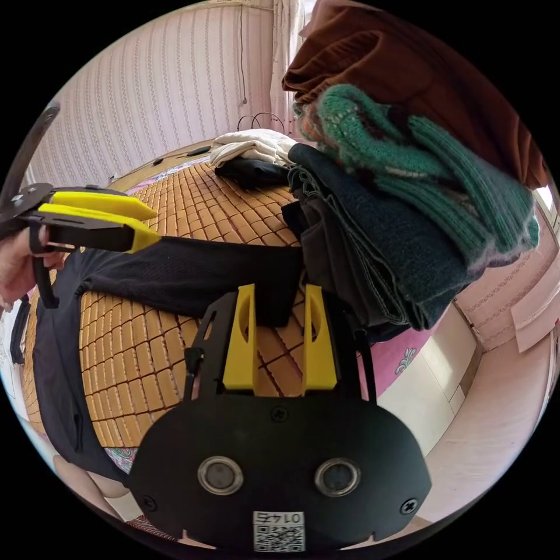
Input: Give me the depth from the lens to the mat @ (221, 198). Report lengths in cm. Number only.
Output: 27
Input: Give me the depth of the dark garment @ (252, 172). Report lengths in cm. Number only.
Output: 28
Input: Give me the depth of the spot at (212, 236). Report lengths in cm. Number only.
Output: 20
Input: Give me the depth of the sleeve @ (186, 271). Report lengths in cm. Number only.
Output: 16
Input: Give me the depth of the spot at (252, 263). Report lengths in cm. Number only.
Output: 17
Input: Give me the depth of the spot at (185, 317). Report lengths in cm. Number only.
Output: 14
